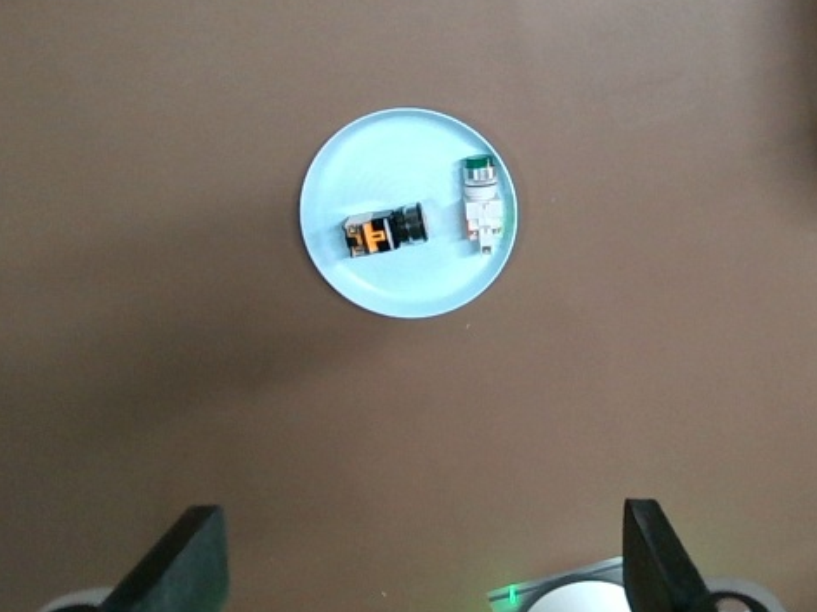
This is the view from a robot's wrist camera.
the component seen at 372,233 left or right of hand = left
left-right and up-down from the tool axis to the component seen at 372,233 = 7.5 cm to the left / 5.1 cm up
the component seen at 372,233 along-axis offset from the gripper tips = 40.9 cm
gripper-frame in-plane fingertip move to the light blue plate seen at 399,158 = 5.2 cm to the left / 11.4 cm up
